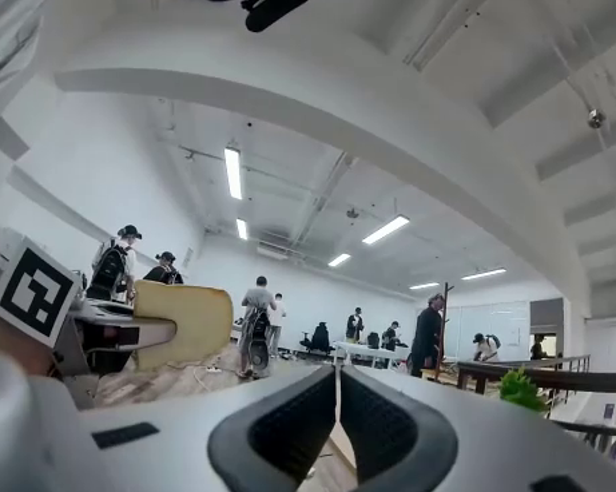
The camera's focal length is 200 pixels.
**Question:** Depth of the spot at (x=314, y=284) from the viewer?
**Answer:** about 6.75 m

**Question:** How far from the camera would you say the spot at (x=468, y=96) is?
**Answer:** about 1.67 m

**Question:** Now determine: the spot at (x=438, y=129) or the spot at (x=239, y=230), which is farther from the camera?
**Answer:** the spot at (x=239, y=230)

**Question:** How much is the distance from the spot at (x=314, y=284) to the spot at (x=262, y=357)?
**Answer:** about 3.98 m

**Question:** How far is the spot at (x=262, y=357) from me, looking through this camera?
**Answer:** about 2.93 m

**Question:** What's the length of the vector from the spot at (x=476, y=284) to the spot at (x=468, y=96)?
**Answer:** about 5.52 m

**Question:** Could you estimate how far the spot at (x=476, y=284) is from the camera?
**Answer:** about 4.90 m

